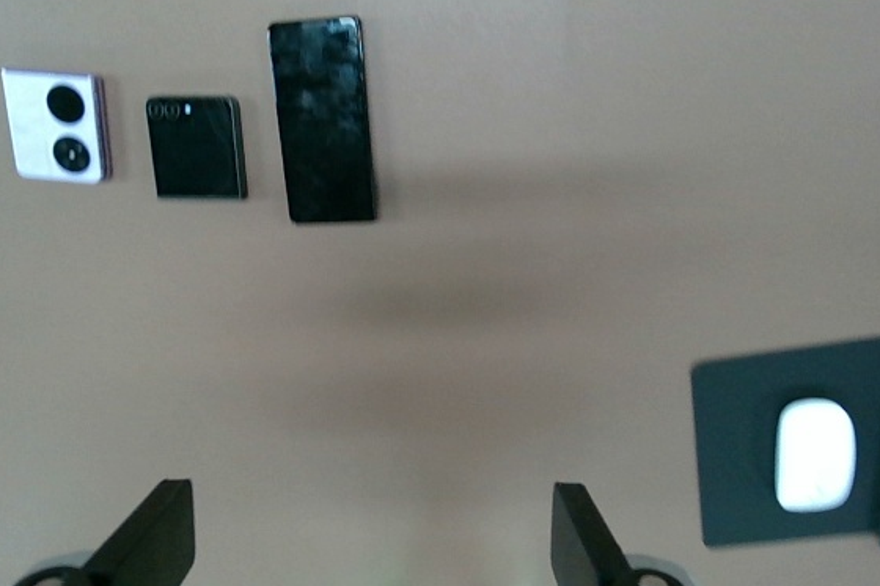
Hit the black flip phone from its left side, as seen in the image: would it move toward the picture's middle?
yes

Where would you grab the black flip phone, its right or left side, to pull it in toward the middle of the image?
right

